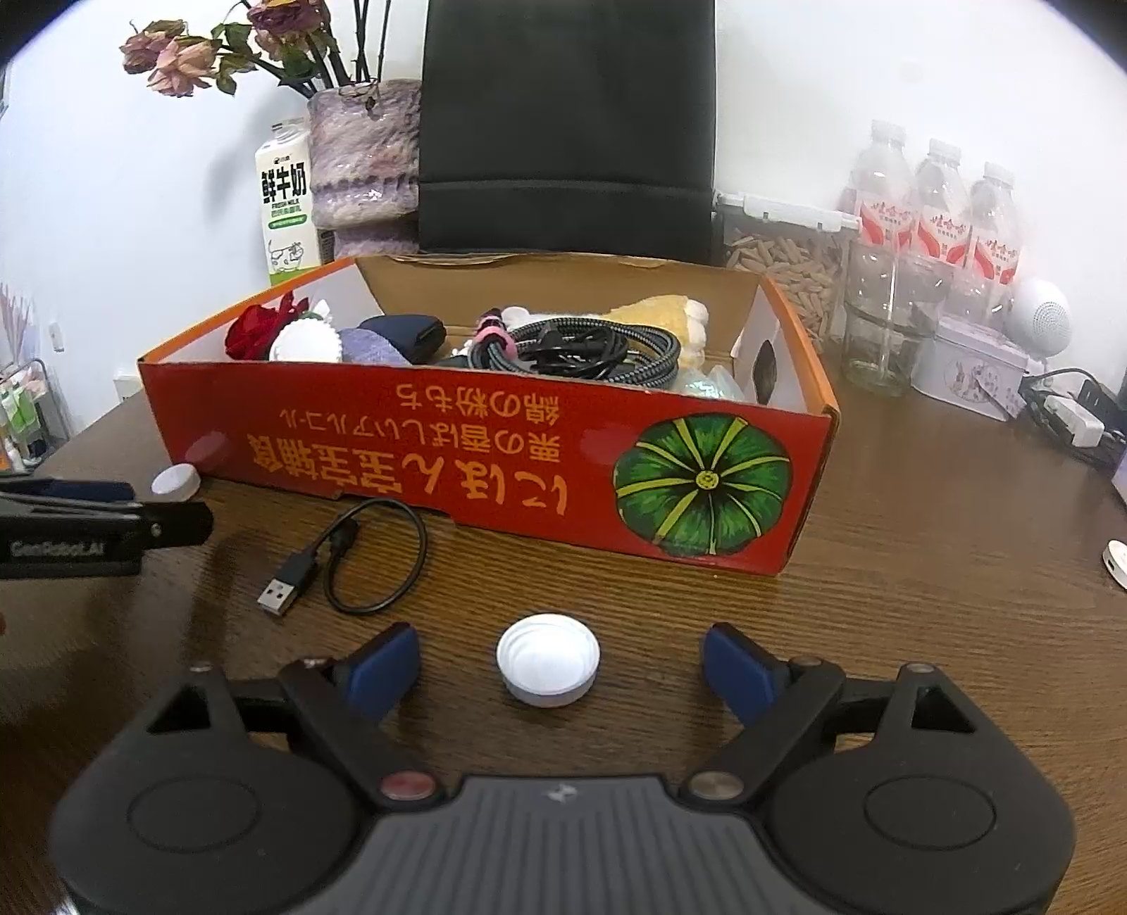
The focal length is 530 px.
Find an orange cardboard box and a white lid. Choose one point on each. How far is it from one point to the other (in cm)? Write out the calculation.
Orange cardboard box: pixel (494, 451), depth ≈ 18.0 cm
White lid: pixel (548, 659), depth ≈ 14.8 cm
Difference across the image ≈ 6.6 cm
Depth difference = 18.0 - 14.8 = 3.2 cm
Straight-line distance = sqrt(difference across the image^2 + depth difference^2) = sqrt(6.6^2 + 3.2^2) = 7.3 cm
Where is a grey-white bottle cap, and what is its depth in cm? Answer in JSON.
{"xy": [175, 483], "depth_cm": 22.0}
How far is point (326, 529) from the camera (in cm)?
19.6
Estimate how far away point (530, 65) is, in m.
0.307
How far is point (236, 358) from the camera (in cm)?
23.8
